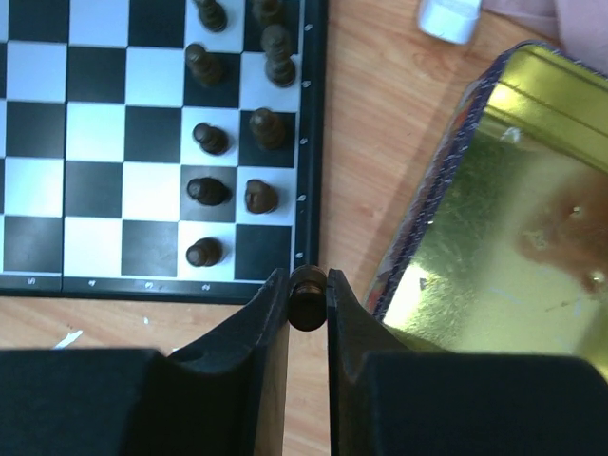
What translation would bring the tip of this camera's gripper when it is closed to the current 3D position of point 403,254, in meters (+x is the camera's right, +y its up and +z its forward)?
(0.046, 0.006, 0.047)

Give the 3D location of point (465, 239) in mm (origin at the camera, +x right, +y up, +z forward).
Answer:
(96, -7, 239)

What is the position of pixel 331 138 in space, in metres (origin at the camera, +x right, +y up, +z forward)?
(0.017, 0.054, 0.244)

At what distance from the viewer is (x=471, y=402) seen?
3.0cm

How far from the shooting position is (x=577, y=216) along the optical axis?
23.7 centimetres

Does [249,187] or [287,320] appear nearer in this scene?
[287,320]

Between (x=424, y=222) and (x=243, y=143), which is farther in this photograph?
(x=243, y=143)

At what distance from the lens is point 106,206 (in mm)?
231

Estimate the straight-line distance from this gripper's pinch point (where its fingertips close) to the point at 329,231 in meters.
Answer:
0.098

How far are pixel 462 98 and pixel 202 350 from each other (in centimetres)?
22.2

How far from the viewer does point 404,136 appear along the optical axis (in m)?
0.243

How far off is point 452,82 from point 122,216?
0.680 feet

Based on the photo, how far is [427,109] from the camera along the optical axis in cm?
24.2

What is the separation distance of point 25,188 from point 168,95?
0.309ft

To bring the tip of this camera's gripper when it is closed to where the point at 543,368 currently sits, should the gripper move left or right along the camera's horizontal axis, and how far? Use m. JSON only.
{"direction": "right", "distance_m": 0.017}

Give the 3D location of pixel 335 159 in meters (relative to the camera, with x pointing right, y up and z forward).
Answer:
(0.019, 0.041, 0.244)

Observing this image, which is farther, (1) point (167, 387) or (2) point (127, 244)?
(2) point (127, 244)

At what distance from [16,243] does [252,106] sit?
15.1 centimetres

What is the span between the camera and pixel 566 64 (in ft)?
0.619

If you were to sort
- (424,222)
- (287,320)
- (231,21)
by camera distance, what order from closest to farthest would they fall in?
1. (287,320)
2. (424,222)
3. (231,21)

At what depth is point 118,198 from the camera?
0.231m

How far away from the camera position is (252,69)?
0.227 meters

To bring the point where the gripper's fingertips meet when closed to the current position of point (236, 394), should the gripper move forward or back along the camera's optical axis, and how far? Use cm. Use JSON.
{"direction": "back", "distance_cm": 9.6}

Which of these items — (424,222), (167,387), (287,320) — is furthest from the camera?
(424,222)

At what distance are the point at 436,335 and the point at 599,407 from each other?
22.6 cm

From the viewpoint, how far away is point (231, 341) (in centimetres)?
8.2

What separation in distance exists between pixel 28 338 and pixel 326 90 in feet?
0.754
